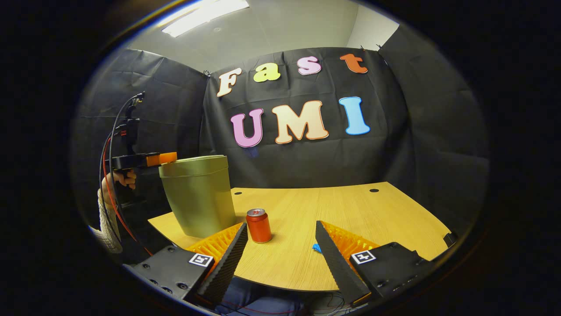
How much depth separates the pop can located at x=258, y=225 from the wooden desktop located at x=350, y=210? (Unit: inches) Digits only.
5.0

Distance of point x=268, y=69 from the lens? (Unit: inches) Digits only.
34.4

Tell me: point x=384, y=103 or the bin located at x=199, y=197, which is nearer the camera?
bin located at x=199, y=197

